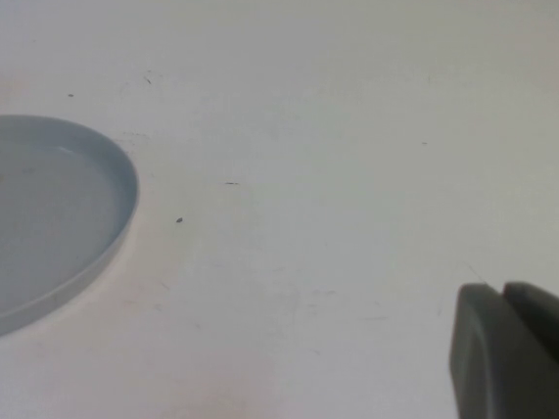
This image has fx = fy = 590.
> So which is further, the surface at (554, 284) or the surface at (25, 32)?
The surface at (25, 32).
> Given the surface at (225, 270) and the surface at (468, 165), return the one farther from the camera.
The surface at (468, 165).
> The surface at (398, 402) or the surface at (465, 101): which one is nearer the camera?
The surface at (398, 402).
